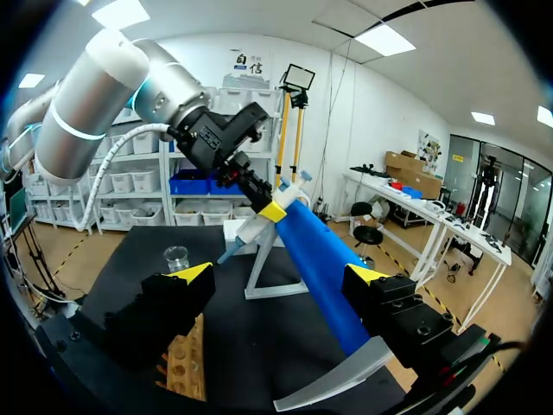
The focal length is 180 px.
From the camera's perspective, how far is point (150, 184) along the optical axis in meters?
1.563

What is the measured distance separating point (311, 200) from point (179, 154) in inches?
75.17

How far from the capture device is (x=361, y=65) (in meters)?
2.166

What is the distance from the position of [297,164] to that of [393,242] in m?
1.754

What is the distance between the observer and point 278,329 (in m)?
0.317

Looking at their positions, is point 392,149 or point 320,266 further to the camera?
point 392,149

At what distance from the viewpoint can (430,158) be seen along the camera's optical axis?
3244 millimetres

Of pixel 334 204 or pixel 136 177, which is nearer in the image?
pixel 136 177

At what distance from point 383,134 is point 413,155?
98.8 cm

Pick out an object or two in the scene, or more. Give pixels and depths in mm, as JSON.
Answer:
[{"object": "blue stand", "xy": [316, 259], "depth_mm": 192}]

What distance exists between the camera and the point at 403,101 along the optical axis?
8.512ft

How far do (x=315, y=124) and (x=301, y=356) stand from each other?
100.23 inches

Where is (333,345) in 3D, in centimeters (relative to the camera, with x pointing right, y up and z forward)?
(10.9, -29.5, 27.7)

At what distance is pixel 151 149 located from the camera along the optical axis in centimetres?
147.8

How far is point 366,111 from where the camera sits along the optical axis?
2482 millimetres

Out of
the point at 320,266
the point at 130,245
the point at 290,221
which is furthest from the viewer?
the point at 130,245

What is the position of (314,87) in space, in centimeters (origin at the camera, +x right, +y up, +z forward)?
(47.0, 158.6, 215.4)

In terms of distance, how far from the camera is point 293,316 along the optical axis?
356 millimetres
